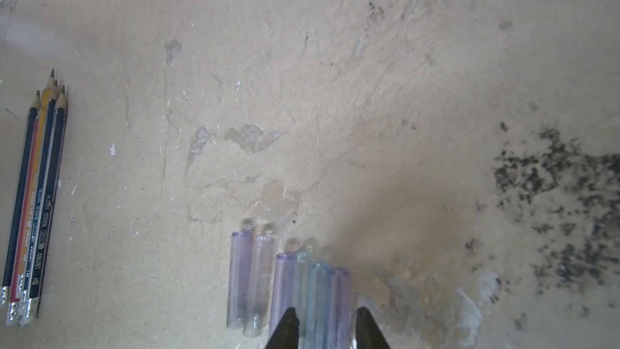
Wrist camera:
Getting the TCP in line with the dark speckled stain at [597, 239] takes 0.099 m to the right and 0.034 m up.
The approach-axis offset between the TCP and the dark speckled stain at [597, 239] is 0.007 m.
